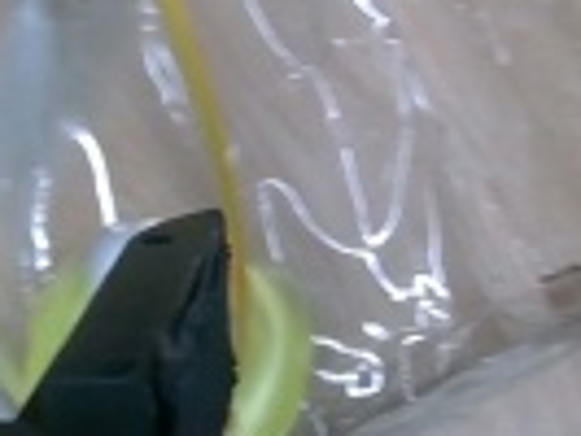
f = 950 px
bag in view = true
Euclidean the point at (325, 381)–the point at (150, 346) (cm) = 28.0
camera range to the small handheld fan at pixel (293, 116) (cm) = small handheld fan not found
